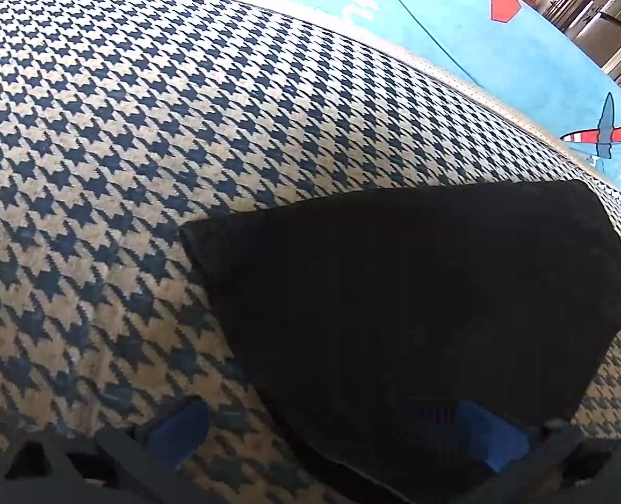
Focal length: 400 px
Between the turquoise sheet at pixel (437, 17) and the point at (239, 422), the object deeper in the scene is the turquoise sheet at pixel (437, 17).
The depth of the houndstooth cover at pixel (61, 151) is 20.2cm.
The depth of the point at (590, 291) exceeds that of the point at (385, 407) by 12.2cm.
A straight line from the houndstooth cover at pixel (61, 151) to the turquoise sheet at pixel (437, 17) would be 46.8cm long.
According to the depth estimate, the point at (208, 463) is 13.7cm from the camera.
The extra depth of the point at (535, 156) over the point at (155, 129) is 23.4cm.
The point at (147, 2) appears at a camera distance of 33.1cm.
